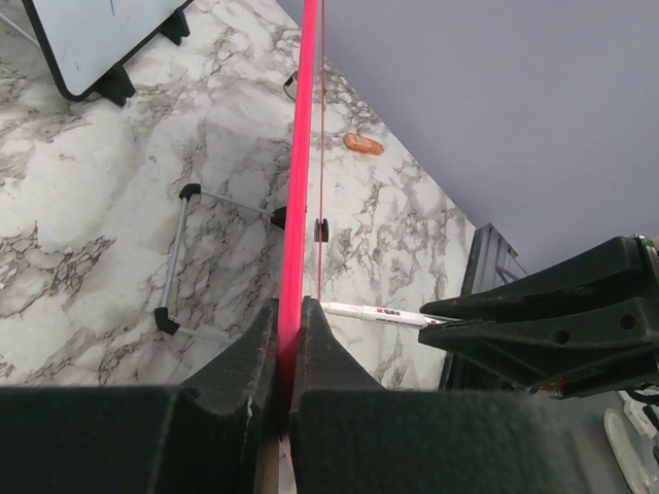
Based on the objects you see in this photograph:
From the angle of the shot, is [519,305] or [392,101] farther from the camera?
[392,101]

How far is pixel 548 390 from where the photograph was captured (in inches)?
11.37

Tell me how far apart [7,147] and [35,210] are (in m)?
0.058

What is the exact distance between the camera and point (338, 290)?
516 millimetres

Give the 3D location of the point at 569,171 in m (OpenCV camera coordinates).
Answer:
(0.410, -0.129, 0.772)

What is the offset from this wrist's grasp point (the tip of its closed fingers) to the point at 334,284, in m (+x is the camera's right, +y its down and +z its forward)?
(0.017, 0.023, 0.369)

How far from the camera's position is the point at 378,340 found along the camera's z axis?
20.50 inches

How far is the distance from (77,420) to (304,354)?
0.210 ft

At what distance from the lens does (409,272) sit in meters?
0.633

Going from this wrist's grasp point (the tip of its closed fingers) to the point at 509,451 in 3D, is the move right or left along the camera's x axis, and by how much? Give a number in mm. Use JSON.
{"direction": "right", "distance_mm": 25}

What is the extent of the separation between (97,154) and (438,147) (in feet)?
1.993

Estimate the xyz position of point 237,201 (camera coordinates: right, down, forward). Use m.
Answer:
(-0.099, -0.049, 0.476)

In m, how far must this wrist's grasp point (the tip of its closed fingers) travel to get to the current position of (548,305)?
0.180

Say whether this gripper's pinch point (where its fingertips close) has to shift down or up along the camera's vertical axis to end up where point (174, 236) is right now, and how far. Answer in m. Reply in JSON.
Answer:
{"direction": "up", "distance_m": 0.030}

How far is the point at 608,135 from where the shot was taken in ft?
2.369

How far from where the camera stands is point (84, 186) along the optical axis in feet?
1.210

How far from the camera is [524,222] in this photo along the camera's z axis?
0.850 metres

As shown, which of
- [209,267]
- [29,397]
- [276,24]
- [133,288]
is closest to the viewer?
[29,397]

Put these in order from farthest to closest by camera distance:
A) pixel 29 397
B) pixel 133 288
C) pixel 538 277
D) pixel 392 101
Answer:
pixel 392 101 → pixel 133 288 → pixel 538 277 → pixel 29 397

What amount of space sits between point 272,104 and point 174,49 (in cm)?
14.0

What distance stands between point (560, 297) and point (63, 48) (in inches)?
15.89

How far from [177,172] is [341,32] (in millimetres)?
484

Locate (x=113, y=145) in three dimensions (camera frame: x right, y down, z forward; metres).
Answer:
(-0.201, -0.095, 0.408)

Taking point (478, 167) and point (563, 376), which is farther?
point (478, 167)

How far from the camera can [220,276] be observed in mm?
419

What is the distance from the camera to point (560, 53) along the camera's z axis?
684 mm
